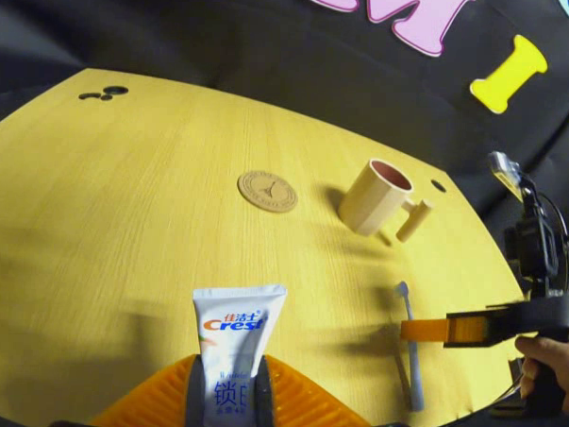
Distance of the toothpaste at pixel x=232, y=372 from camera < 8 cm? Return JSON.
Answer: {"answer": false}
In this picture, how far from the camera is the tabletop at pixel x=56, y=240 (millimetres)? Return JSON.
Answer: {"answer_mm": 236}
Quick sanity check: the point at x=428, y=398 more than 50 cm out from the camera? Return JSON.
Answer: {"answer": false}
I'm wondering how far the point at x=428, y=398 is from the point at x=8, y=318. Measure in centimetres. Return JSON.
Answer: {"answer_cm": 45.3}
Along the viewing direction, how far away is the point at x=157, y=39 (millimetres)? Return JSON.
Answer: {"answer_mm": 507}
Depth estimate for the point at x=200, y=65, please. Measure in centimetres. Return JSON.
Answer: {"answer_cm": 58.8}
